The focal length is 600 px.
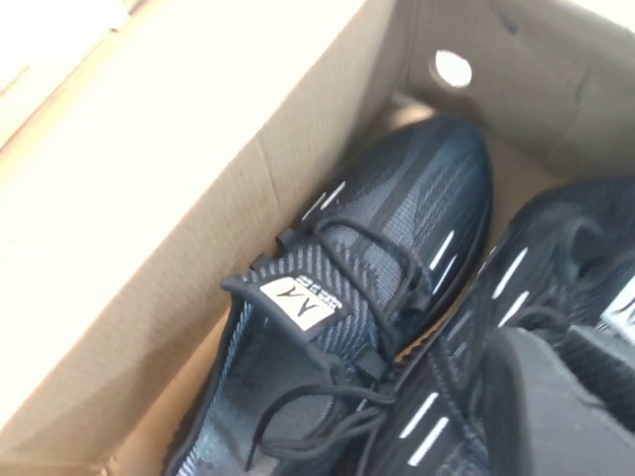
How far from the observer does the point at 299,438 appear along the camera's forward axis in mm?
270

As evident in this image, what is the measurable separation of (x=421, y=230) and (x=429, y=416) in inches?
3.77

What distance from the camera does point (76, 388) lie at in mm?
255

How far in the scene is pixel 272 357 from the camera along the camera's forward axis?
0.27m

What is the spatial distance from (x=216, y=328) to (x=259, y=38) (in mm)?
166

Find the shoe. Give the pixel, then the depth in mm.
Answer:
(367, 298), 280 mm

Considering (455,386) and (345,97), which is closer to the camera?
(455,386)

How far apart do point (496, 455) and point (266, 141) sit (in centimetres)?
21.9

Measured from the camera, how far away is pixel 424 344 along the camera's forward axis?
0.30m

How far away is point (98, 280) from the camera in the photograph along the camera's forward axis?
0.25 m

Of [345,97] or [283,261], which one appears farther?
[345,97]

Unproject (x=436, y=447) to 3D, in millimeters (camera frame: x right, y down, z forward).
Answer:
(52, 84, 260)

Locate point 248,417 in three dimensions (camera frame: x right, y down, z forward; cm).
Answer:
(-2.9, 7.4, 26.9)

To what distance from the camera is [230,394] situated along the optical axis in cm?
27.3

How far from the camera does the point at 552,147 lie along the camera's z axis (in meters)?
0.35

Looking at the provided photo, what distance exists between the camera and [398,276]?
0.30m

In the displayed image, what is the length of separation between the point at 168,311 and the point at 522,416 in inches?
9.11

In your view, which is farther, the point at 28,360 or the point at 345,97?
the point at 345,97
